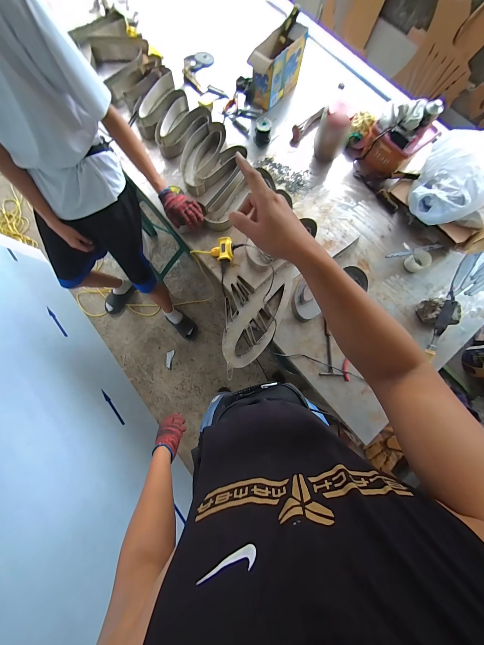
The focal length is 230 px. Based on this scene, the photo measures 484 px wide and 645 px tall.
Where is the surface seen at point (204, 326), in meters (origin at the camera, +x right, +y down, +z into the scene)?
(-0.264, 0.024, 1.602)

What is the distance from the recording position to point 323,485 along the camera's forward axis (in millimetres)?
261

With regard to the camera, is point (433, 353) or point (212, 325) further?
point (212, 325)

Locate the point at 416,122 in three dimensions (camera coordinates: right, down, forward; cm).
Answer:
(60.2, -69.2, 79.4)

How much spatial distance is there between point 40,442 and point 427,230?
1607mm

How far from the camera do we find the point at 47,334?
3.848 feet

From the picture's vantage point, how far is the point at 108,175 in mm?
834

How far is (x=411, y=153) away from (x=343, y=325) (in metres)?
0.959

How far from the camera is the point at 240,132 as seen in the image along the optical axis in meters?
1.001

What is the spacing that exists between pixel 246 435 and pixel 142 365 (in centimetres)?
128.1

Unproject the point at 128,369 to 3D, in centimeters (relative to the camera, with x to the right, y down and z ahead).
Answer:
(-74.2, 31.1, 150.8)

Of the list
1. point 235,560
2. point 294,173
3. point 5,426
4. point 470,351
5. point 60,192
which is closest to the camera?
point 235,560

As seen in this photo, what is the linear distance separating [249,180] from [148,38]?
57.66 inches

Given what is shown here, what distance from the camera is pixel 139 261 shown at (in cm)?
101.8

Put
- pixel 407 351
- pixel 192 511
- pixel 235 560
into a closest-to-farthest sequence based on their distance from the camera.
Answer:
pixel 235 560
pixel 192 511
pixel 407 351

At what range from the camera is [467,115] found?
54.26 inches

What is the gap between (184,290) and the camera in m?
1.638

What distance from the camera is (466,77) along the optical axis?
1278mm

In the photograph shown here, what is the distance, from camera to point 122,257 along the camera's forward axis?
40.79 inches

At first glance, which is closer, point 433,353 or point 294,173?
point 433,353

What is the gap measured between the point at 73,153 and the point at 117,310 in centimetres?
100.4

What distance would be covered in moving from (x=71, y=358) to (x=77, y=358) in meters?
0.037
